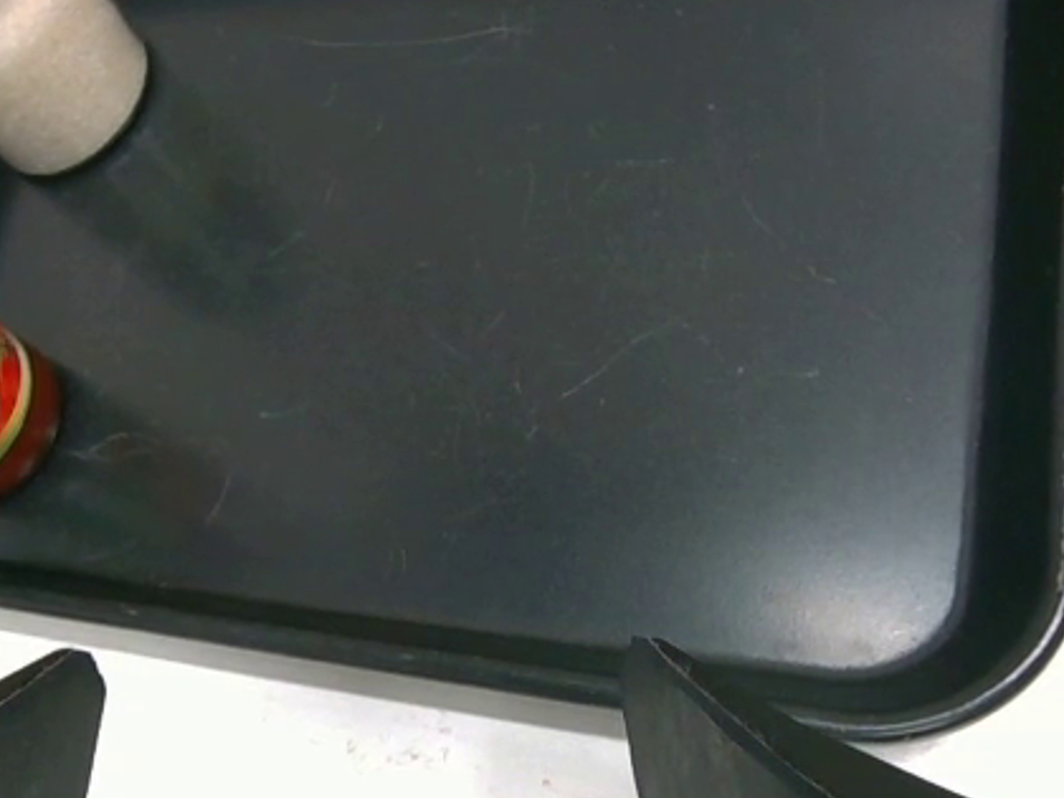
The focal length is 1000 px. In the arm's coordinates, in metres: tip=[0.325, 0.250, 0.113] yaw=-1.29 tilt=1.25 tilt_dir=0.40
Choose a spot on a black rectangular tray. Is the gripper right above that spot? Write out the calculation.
Black rectangular tray: at (535, 295)
Where the gripper would land: (516, 749)
Offset right in the picture ≈ 0.014 m
Offset up in the picture ≈ 0.115 m
Picture right, in the arm's axes = (cos(yaw), sin(yaw)) = (cos(-1.29), sin(-1.29)) = (0.277, -0.961)
Picture up, in the arm's axes = (-sin(yaw), cos(yaw)) = (0.961, 0.277)
Move = offset right × picture right + offset up × picture up = 0.014 × (0.277, -0.961) + 0.115 × (0.961, 0.277) = (0.114, 0.018) m
New position = tip + move = (0.325, 0.250) + (0.114, 0.018) = (0.439, 0.268) m
Length of the move = √(0.114² + 0.018²) = 0.115 m
Lined up (within 0.02 m)? 0.115 ≥ 0.02, so no
